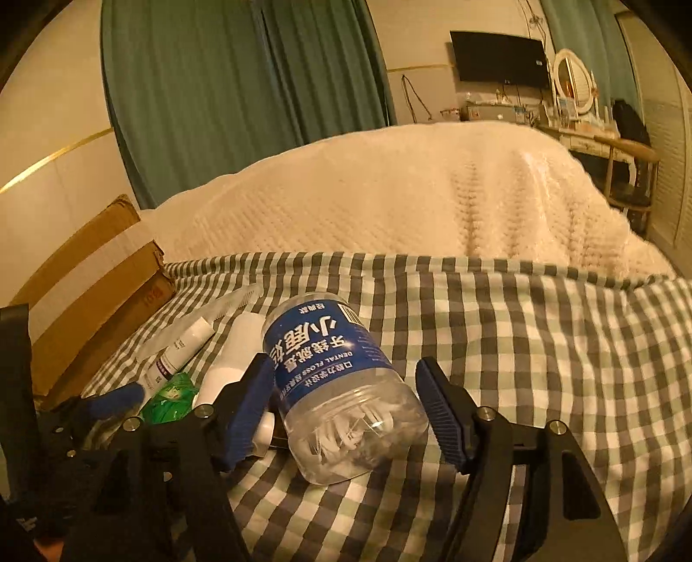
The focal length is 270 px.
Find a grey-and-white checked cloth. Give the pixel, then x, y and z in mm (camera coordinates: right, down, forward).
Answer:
(519, 346), at (91, 30, 117)

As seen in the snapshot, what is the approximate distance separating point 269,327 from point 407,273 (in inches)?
3.89

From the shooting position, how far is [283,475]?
0.114 meters

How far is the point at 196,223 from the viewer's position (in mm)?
388

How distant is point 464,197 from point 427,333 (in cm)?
17.8

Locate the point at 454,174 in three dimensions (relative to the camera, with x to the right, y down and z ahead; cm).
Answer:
(13.1, -13.9, 28.3)

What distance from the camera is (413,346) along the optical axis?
0.154 meters

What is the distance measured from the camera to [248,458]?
0.124 metres

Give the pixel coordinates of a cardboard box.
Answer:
[100,294]

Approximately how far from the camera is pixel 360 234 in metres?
0.245

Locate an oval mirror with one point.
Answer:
(573, 82)

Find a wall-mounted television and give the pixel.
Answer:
(499, 56)

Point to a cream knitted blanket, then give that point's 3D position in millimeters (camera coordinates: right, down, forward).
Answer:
[411, 190], at (73, -111, 277)

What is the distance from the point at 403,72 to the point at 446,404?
2215 millimetres

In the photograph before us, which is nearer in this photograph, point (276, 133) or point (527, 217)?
point (527, 217)

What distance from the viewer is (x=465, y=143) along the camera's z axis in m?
0.324

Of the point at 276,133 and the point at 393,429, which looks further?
the point at 276,133

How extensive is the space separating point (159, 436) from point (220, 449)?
23mm

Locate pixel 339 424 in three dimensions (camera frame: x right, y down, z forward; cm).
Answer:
(-0.3, 5.1, 9.3)

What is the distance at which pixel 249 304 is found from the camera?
228 mm

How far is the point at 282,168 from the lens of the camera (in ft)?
1.250

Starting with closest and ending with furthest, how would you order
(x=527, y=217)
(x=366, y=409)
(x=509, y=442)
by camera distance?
(x=509, y=442) < (x=366, y=409) < (x=527, y=217)

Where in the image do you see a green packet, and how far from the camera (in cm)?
[171,397], 14.1 cm
